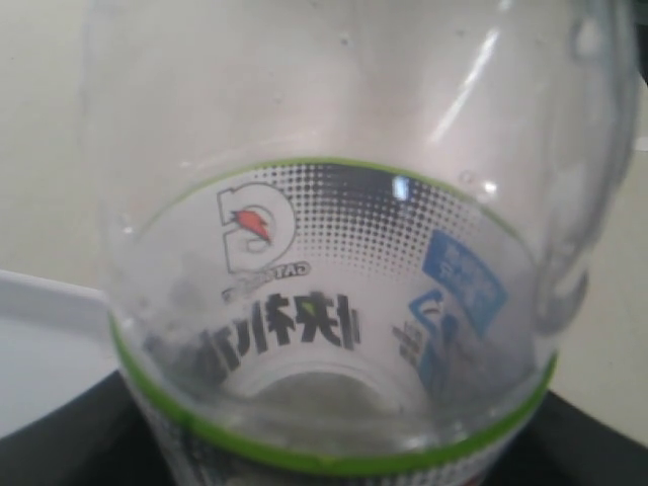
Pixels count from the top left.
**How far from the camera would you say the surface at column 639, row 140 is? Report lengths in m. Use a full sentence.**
In this image, the depth of the surface at column 639, row 140 is roughly 0.329 meters.

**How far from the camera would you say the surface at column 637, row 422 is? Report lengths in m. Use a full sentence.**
In this image, the depth of the surface at column 637, row 422 is roughly 0.192 meters.

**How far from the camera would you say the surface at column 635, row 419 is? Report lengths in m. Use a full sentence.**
In this image, the depth of the surface at column 635, row 419 is roughly 0.193 meters.

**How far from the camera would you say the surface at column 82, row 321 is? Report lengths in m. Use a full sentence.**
In this image, the depth of the surface at column 82, row 321 is roughly 0.219 meters.

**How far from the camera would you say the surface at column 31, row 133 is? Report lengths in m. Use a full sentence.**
In this image, the depth of the surface at column 31, row 133 is roughly 0.326 meters.

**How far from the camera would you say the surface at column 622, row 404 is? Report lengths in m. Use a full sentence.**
In this image, the depth of the surface at column 622, row 404 is roughly 0.197 meters.

